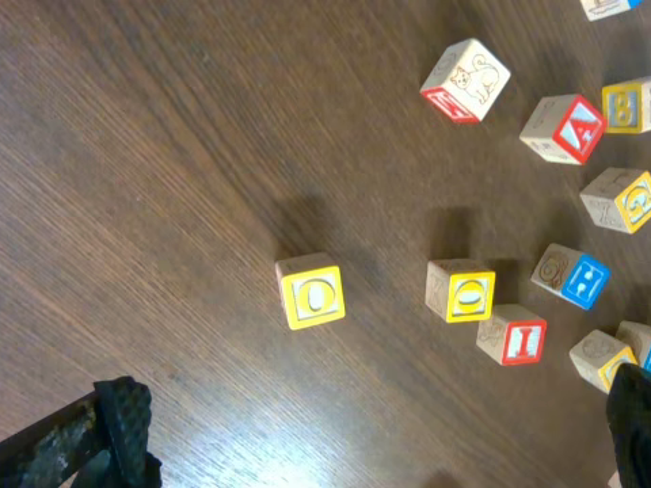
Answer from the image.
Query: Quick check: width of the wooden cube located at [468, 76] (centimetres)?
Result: 3.7 centimetres
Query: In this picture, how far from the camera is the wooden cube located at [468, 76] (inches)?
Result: 9.0 inches
